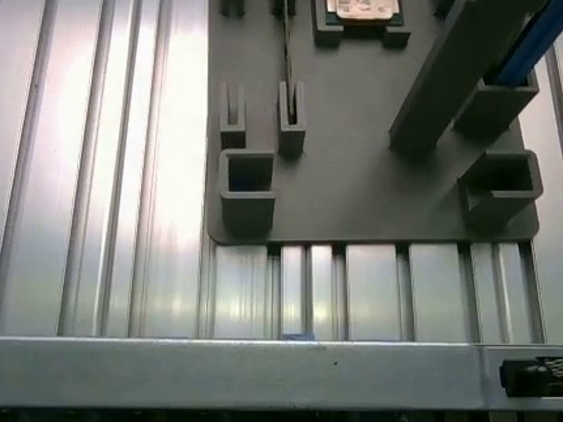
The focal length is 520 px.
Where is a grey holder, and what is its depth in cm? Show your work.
Position in the image: (503, 183)
Opposite edges: (476, 162), (520, 212)
Apparent span = sqrt((520 - 476)^2 + (212 - 162)^2) = 67 px
True span: about 3.9 cm
Depth = focal length * true span / apparent span = 520 * 3.9 / 67 = 30.3 cm
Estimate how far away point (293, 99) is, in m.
0.330
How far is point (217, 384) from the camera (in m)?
0.125
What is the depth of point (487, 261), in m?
0.323
